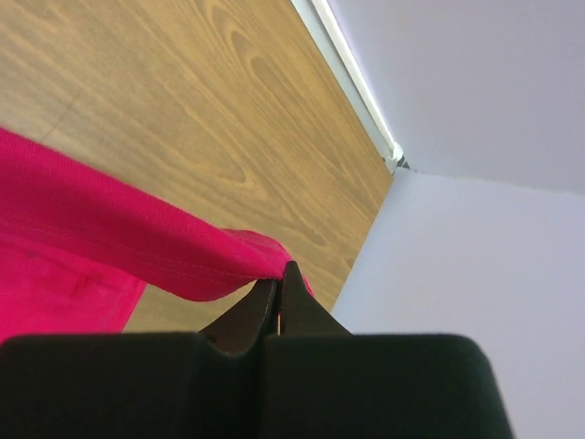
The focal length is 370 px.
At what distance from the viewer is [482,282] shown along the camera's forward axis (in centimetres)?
39.5

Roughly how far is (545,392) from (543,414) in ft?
0.061

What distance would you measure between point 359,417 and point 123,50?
23.1cm

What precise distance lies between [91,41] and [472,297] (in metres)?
0.406

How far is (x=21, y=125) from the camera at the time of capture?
7.05 inches

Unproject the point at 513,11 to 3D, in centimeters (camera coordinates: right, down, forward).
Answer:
(15.7, -14.8, 25.6)

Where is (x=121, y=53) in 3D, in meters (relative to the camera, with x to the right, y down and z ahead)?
(-0.096, -0.094, 0.205)

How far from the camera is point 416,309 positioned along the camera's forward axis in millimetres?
424

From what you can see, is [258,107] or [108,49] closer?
[108,49]

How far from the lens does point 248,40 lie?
265mm

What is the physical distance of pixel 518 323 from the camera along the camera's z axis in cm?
35.6

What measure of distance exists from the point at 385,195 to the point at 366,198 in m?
0.047

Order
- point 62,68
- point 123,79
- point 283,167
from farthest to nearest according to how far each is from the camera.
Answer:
point 283,167 → point 123,79 → point 62,68

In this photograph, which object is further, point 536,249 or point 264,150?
point 536,249

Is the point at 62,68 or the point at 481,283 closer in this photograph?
the point at 62,68

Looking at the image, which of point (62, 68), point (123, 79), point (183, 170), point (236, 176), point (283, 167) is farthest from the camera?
point (283, 167)

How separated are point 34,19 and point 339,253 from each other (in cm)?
33.0

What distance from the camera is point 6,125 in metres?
0.175

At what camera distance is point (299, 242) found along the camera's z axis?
36.0cm

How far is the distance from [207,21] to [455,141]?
11.91 inches

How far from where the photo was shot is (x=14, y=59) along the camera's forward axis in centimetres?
17.2

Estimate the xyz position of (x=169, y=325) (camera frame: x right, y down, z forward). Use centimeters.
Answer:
(-9.1, 7.9, 26.9)

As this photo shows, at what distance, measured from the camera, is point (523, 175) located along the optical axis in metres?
0.404
